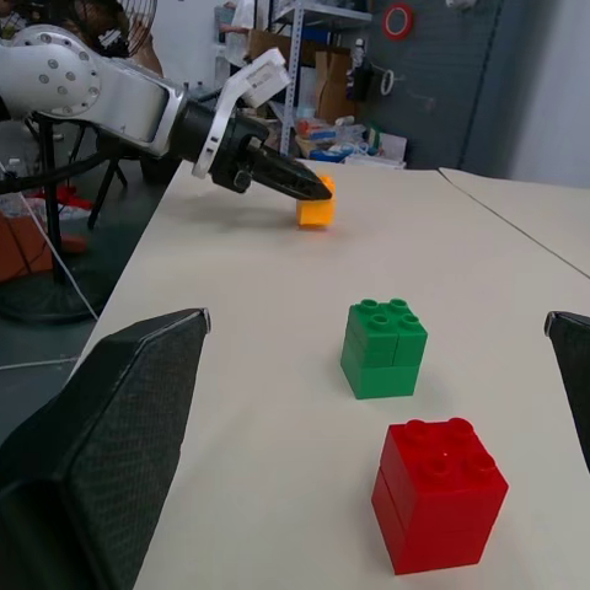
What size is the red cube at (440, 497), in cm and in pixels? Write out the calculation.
True size: about 4.8 cm
Edges: (430, 422), (450, 567)
Size in the image = sqrt((450 - 430)^2 + (567 - 422)^2) = 146 px
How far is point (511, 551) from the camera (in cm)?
17.3
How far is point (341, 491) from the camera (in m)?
0.19
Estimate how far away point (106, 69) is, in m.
0.35
